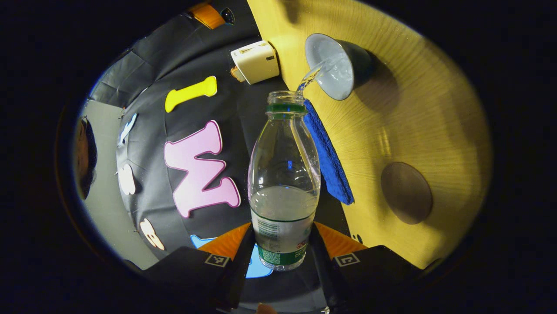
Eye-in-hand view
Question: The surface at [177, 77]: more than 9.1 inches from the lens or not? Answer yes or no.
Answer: Yes.

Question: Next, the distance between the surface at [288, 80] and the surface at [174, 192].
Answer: About 67.3 centimeters.

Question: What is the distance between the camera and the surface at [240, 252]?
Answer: About 8.6 centimeters.

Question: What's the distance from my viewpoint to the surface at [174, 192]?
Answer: About 43.1 centimeters.

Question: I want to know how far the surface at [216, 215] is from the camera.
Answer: About 41.2 centimeters.

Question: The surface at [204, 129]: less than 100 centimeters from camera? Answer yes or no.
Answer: Yes.

